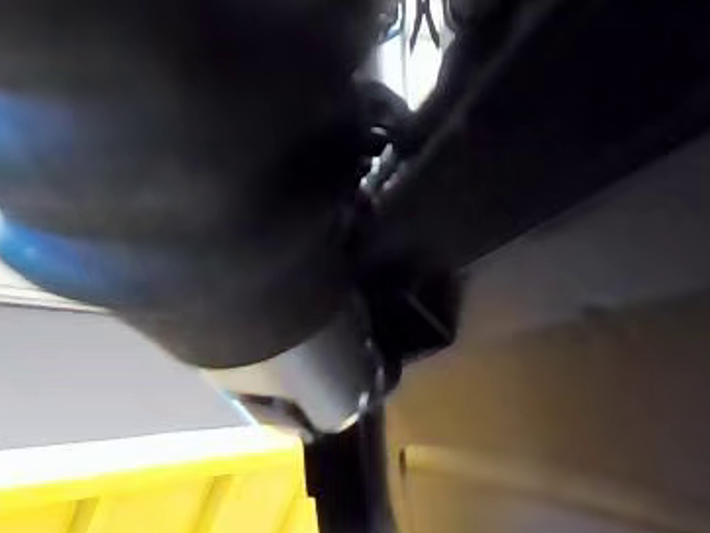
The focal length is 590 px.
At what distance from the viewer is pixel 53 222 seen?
7.0 centimetres

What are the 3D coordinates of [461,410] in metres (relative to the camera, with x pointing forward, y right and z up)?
(0.092, 0.017, -0.023)

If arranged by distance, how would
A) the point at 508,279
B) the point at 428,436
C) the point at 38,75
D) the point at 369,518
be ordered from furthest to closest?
the point at 369,518, the point at 428,436, the point at 508,279, the point at 38,75

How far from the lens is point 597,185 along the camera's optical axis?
0.065 meters

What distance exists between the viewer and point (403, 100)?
0.103m

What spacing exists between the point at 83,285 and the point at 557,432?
0.063 m

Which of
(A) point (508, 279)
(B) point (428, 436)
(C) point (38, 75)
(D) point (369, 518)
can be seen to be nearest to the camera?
(C) point (38, 75)

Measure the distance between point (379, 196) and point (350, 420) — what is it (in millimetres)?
45

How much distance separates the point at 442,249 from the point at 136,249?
0.041m

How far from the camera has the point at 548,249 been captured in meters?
0.073

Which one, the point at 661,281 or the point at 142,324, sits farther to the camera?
the point at 142,324

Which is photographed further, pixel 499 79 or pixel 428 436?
pixel 428 436

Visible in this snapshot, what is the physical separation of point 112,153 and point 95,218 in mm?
10

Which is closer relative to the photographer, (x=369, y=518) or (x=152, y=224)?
(x=152, y=224)

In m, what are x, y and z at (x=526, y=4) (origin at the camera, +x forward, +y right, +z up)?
(0.065, 0.020, 0.030)

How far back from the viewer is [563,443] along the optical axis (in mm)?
75

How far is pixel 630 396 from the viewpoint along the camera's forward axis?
0.215 ft

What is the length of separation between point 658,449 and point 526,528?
0.028m

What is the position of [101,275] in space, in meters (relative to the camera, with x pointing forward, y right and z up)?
(0.075, -0.030, -0.001)

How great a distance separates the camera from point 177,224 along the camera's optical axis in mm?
70

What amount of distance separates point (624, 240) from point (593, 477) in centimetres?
3.1

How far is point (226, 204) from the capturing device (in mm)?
69

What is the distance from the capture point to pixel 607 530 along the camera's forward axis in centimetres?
7.1
